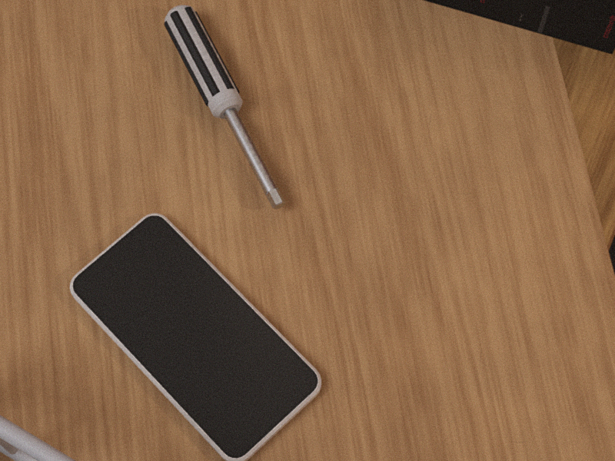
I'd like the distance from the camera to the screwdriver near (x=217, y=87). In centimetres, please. 76.2 centimetres
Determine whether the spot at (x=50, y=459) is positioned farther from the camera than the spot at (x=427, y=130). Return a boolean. False
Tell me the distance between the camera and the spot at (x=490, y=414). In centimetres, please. 70.7 centimetres
